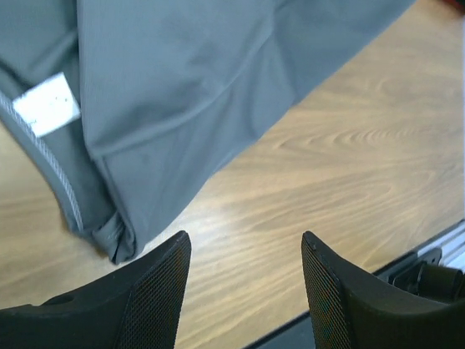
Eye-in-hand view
Find which of the grey cloth seen at (180, 77) and the white label seen at (48, 106) lies farther from the camera. -> grey cloth
How wide must the gripper open to fit around the white label seen at (48, 106) in inches? -> 1.2
